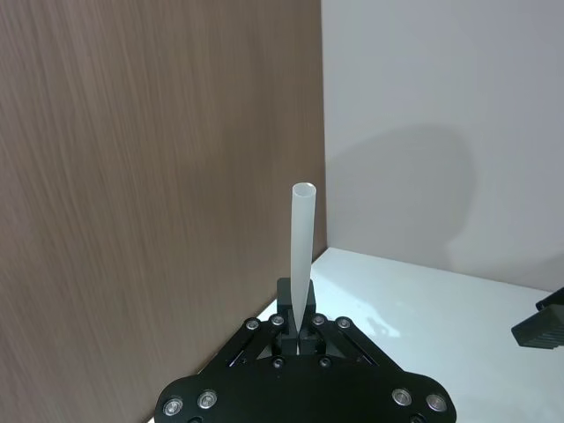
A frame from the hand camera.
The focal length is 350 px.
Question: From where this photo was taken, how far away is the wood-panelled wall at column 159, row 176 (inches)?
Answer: Depth: 13.9 inches.

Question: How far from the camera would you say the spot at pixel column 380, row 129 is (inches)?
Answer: Maybe 24.0 inches.

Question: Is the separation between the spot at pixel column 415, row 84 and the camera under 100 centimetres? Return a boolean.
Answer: true

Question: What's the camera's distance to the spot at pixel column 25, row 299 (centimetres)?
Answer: Maybe 26.1 centimetres.

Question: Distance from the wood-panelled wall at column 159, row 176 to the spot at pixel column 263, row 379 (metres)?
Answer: Approximately 0.286 metres.

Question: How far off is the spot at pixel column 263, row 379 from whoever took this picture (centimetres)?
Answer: 10.8 centimetres, roughly.

